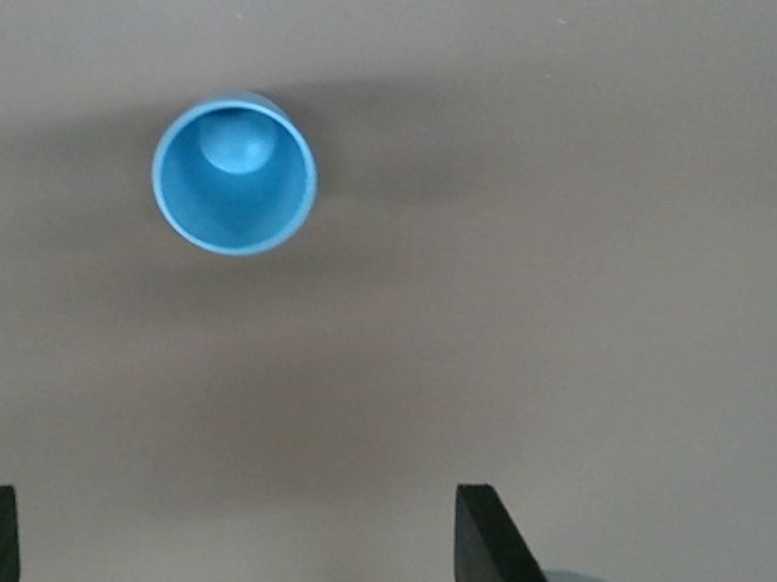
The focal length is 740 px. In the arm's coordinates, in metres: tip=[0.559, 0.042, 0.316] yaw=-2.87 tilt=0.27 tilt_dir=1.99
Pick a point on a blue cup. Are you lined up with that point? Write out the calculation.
Blue cup: at (234, 173)
Going straight down, the gripper lands at: (245, 147)
Gap right in the picture ≈ -0.007 m
Gap up in the picture ≈ -0.016 m
Picture right, in the arm's axes = (cos(yaw), sin(yaw)) = (cos(-2.87), sin(-2.87)) = (-0.963, -0.268)
Picture up, in the arm's axes = (-sin(yaw), cos(yaw)) = (0.268, -0.963)
Move = gap right × picture right + gap up × picture up = -0.007 × (-0.963, -0.268) + (-0.016) × (0.268, -0.963) = (0.002, 0.017) m
New position = tip + move = (0.559, 0.042) + (0.002, 0.017) = (0.561, 0.059) m
Distance to move = √(0.002² + 0.017²) = 0.017 m
Lined up (within 0.02 m)? 0.017 < 0.02, so yes
